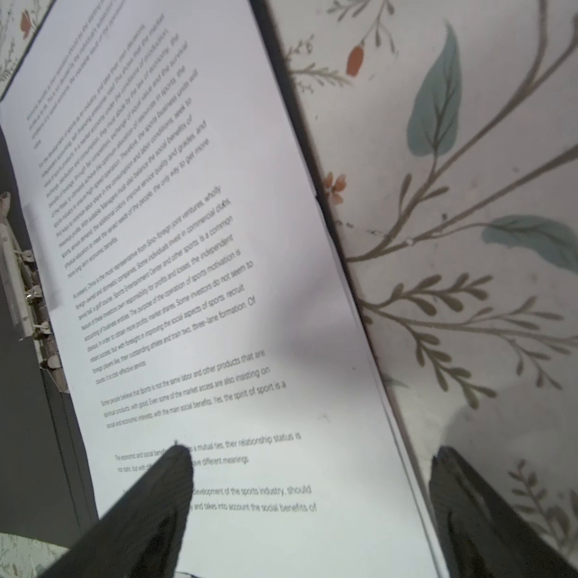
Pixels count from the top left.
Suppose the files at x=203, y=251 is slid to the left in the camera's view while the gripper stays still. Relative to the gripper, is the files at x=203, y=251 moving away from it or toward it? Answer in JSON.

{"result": "away from it"}

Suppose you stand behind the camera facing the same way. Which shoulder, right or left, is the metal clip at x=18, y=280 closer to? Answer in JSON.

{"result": "left"}

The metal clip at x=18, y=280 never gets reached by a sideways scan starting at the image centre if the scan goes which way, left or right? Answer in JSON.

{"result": "right"}

